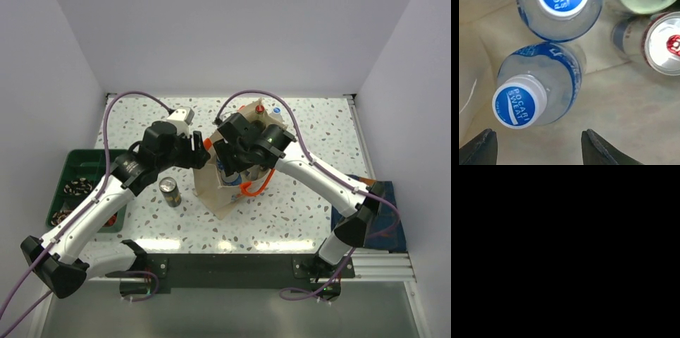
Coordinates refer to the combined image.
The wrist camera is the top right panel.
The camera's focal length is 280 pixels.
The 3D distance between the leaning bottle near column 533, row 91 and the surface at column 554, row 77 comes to 3.1 cm.
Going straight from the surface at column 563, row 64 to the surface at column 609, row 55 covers 17.4 cm.
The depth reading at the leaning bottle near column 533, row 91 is 16.4 cm.
